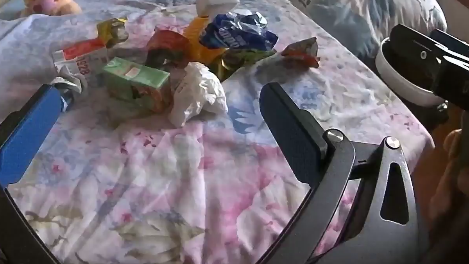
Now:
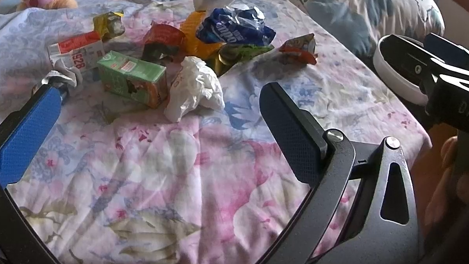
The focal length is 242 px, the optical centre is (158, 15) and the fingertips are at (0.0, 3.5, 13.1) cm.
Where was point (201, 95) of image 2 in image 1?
[205, 100]
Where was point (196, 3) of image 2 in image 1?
[199, 8]
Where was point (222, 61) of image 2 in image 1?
[225, 66]
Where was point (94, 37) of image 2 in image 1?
[99, 44]
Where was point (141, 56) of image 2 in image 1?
[145, 62]
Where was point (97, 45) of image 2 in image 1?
[101, 51]
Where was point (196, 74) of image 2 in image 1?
[199, 80]
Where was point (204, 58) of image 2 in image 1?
[208, 63]
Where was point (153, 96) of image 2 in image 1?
[157, 101]
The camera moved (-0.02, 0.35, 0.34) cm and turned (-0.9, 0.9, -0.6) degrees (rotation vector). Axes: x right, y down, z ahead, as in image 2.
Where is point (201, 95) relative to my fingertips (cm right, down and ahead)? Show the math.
In image 1: (205, 100)
Lens distortion: small
With the camera's turn undone = (205, 100) rotated by (0.9, -0.9, 0.6) degrees = (200, 96)
Parallax in x = 200 - 201 = -1 px, too small to triangulate
Estimated depth ≈ 25.0 cm
Right of the camera ≈ 4.7 cm
Down from the camera ≈ 8.6 cm
Offset = (right, down, depth) - fingertips = (4.7, 8.6, 25.0) - (0.0, 3.5, 13.1) = (4.7, 5.1, 11.9) cm
Would closing now pinch that exact spot? no
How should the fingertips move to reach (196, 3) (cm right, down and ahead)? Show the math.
In image 1: (199, 8)
Lens distortion: small
With the camera's turn undone = (199, 8) rotated by (0.9, -0.9, 0.6) degrees = (195, 5)
Parallax in y = 5 - 3 = 2 px, too small to triangulate
Estimated depth ≈ 36.7 cm
Right of the camera = (x - centre x) × depth / focal length = (196 - 158) × 36.7 / 242 = 5.8 cm
Down from the camera = (y - centre y) × depth / focal length = (3 - 15) × 36.7 / 242 = -1.8 cm
Offset = (right, down, depth) - fingertips = (5.8, -1.8, 36.7) - (0.0, 3.5, 13.1) = (5.8, -5.3, 23.6) cm
Would closing now pinch that exact spot? no
